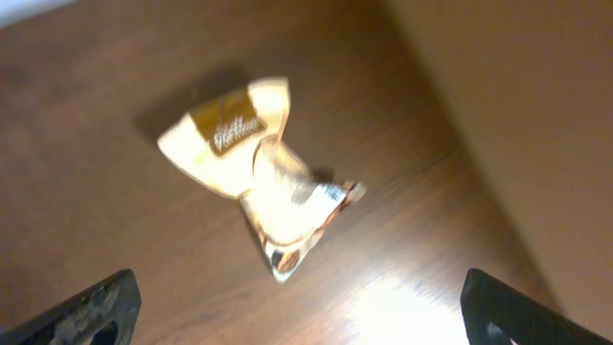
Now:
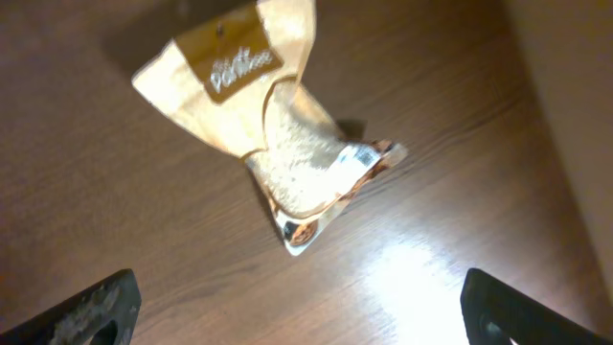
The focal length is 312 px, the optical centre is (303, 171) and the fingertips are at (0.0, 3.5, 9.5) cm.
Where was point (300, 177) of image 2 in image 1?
[283, 212]
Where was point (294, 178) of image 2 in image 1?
[278, 213]
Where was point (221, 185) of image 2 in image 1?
[220, 223]
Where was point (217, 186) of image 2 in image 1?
[217, 224]
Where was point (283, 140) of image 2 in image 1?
[269, 184]
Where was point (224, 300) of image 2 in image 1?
[221, 325]
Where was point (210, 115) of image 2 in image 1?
[212, 166]
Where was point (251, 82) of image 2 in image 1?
[243, 141]
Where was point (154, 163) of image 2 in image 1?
[167, 207]
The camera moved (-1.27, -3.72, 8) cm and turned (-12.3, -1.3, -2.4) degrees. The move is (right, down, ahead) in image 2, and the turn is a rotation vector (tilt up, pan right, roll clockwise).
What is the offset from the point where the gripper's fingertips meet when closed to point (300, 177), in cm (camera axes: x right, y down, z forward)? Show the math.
Same point in image 1: (283, 212)
Lens distortion: small
Without the rotation = (283, 212) rotated by (12.3, 1.3, 2.4) degrees = (290, 144)
Parallax in y = 144 - 177 = -33 px
Pixels from centre = 144 - 171 = -27 px
Depth = (focal length × move down - pixels from centre × move ahead) / parallax = (312 × (-3.72) - (-27) × 8) / (-33) = (-1160.64 - (-216)) / (-33) = -944.64 / (-33) = 28.6 cm
Right of the camera = (x - centre x) × depth / focal length = (300 - 303) × 28.6 / 312 = -0.3 cm
Down from the camera = (y - centre y) × depth / focal length = (177 - 171) × 28.6 / 312 = 0.6 cm
Offset = (right, down, depth) - fingertips = (-0.3, 0.6, 28.6) - (0.0, 3.5, 9.5) = (-0.3, -2.9, 19.1) cm
If I closed now, would that point be between the fingertips? no
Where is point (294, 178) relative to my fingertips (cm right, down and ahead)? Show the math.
Same point in image 1: (278, 213)
Lens distortion: small
Without the rotation = (278, 213) rotated by (12.3, 1.3, 2.4) degrees = (285, 145)
Parallax in y = 145 - 178 = -33 px
Pixels from centre = 145 - 171 = -26 px
Depth = (focal length × move down - pixels from centre × move ahead) / parallax = (312 × (-3.72) - (-26) × 8) / (-33) = (-1160.64 - (-208)) / (-33) = -952.64 / (-33) = 28.9 cm
Right of the camera = (x - centre x) × depth / focal length = (294 - 303) × 28.9 / 312 = -0.8 cm
Down from the camera = (y - centre y) × depth / focal length = (178 - 171) × 28.9 / 312 = 0.6 cm
Offset = (right, down, depth) - fingertips = (-0.8, 0.6, 28.9) - (0.0, 3.5, 9.5) = (-0.8, -2.9, 19.4) cm
If I closed now, would that point be between the fingertips? no
